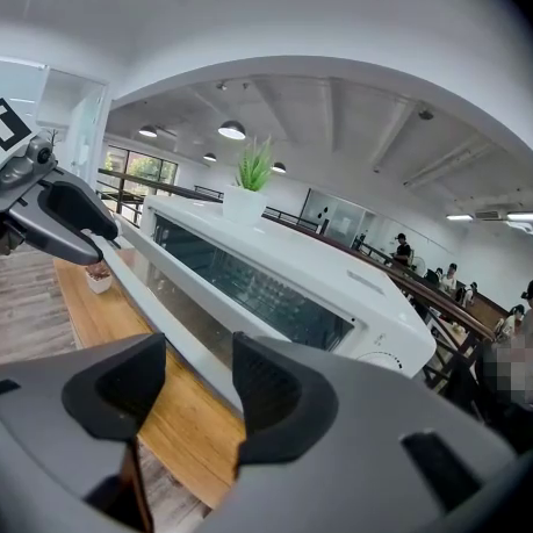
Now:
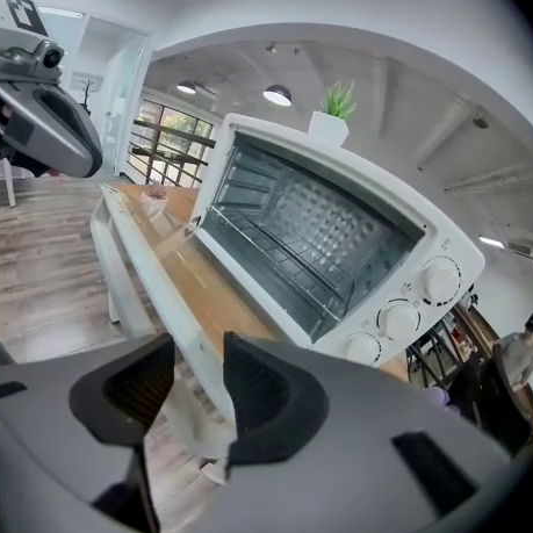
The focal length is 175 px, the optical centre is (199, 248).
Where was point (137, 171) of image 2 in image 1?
hidden
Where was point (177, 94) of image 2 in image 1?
[140, 138]
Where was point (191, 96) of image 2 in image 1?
[153, 140]
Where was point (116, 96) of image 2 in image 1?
[81, 145]
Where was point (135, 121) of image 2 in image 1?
[99, 169]
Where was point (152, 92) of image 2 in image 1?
[116, 138]
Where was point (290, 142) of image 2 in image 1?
[201, 233]
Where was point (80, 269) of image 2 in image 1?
[52, 332]
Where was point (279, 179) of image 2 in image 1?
hidden
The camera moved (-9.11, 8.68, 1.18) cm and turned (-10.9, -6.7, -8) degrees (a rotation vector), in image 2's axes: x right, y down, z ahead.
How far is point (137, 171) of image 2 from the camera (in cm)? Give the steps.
Match in image 1: hidden, so can't triangulate
Estimated depth ≈ 280.3 cm
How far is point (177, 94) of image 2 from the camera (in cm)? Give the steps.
Match in image 1: (140, 138)
Lens distortion: too large to triangulate
Estimated depth ≈ 403.4 cm
